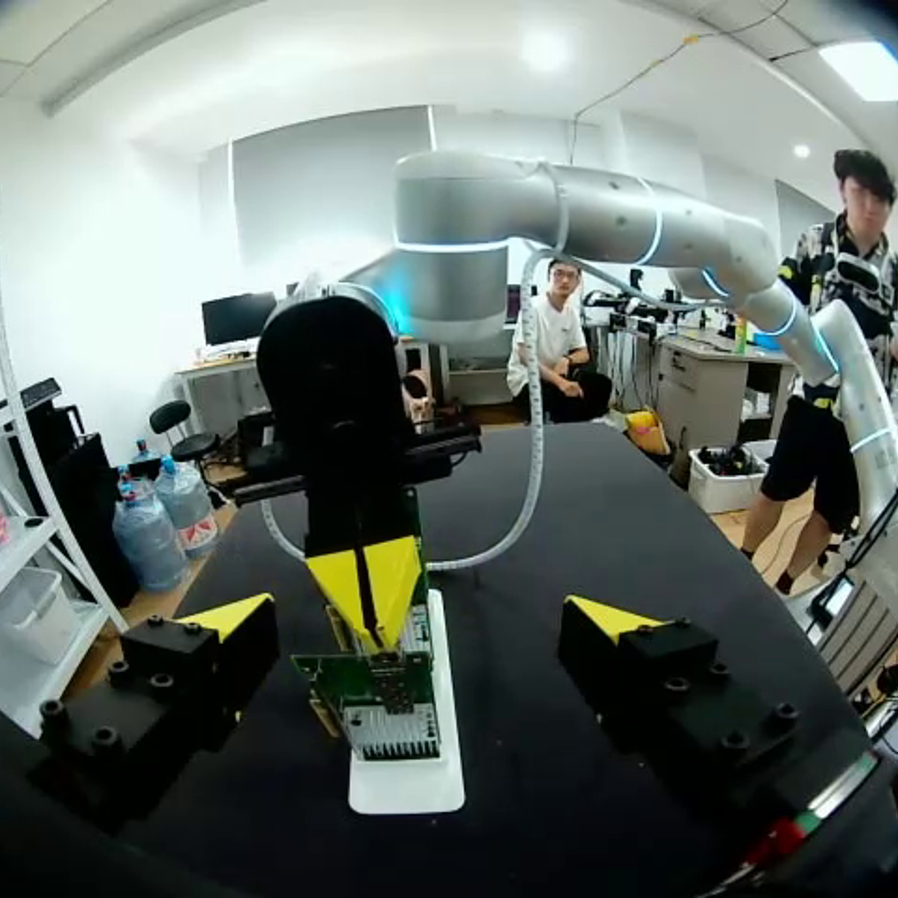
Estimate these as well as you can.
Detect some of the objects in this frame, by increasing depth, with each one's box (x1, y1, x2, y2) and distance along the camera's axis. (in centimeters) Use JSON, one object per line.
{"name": "clear blue water bottle", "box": [112, 483, 187, 591], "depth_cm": 131.4}
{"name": "white storage bin", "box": [688, 449, 765, 514], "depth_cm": 148.3}
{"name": "grey cabinet", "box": [657, 331, 795, 470], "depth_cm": 152.7}
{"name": "clear blue water bottle", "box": [153, 455, 219, 558], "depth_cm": 153.2}
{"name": "yellow bag", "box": [627, 410, 670, 456], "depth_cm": 160.0}
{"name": "black stool", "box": [150, 400, 219, 471], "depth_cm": 195.0}
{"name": "black computer monitor", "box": [202, 294, 277, 346], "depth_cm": 258.9}

